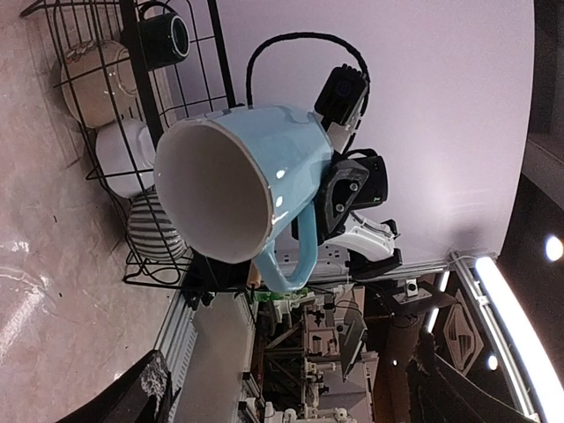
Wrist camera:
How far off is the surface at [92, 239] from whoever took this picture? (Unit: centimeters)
35.1 centimeters.
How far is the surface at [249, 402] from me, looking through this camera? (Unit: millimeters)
905 millimeters.
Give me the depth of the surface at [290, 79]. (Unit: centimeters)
66.7 centimeters.
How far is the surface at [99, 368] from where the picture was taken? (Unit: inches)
12.5 inches.
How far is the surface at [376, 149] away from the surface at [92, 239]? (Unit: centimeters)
65.1 centimeters.
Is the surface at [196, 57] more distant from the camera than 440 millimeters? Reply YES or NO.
YES.
